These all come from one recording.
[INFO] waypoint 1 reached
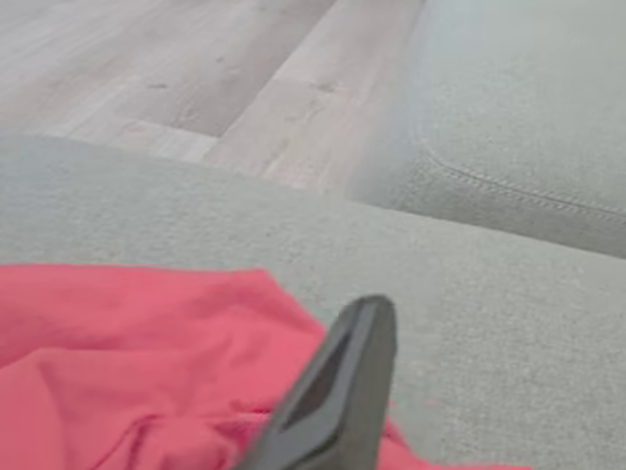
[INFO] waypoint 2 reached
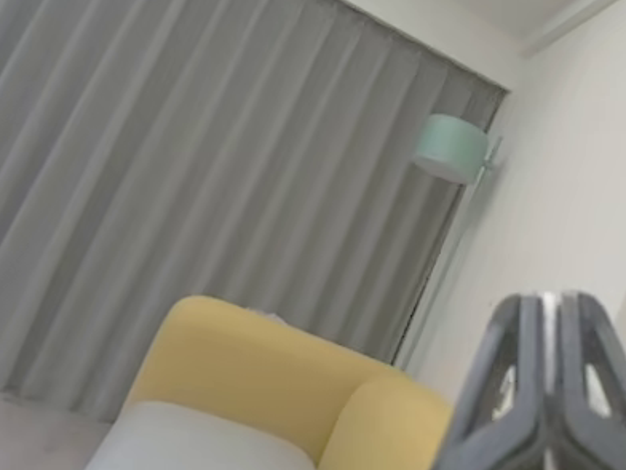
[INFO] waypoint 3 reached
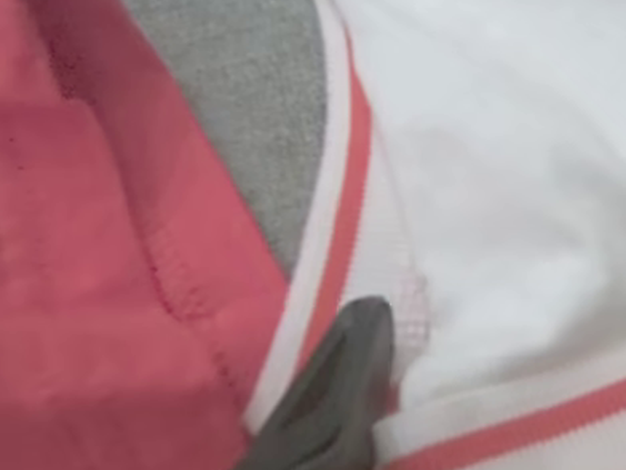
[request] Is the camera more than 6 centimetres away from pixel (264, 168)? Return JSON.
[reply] {"value": true}
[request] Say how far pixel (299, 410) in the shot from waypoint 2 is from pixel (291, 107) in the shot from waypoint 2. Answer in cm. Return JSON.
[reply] {"value_cm": 151.3}
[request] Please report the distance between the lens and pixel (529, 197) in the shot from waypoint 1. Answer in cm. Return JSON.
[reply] {"value_cm": 56.8}
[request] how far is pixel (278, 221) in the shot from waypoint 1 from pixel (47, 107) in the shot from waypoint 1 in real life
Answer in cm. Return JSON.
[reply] {"value_cm": 100.3}
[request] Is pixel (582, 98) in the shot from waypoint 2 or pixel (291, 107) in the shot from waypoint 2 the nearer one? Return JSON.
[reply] {"value": "pixel (582, 98) in the shot from waypoint 2"}
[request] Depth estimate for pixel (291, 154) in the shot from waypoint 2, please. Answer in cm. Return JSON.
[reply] {"value_cm": 365.2}
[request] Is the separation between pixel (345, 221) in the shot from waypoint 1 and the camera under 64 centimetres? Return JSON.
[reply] {"value": true}
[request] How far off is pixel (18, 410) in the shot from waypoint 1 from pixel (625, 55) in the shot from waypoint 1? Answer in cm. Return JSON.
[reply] {"value_cm": 75.9}
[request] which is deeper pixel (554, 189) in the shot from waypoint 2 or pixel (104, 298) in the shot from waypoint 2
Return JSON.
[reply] {"value": "pixel (104, 298) in the shot from waypoint 2"}
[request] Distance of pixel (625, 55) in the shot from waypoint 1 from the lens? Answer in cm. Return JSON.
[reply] {"value_cm": 80.5}
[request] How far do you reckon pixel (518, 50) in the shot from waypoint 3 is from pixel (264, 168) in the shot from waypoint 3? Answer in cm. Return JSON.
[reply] {"value_cm": 4.4}
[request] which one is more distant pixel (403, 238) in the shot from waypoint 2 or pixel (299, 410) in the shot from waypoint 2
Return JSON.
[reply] {"value": "pixel (403, 238) in the shot from waypoint 2"}
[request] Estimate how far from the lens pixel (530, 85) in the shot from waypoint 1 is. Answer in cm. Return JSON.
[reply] {"value_cm": 68.5}
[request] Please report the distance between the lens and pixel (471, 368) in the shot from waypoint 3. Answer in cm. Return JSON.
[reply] {"value_cm": 9.6}
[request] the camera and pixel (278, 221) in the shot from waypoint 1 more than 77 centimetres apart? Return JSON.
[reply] {"value": false}
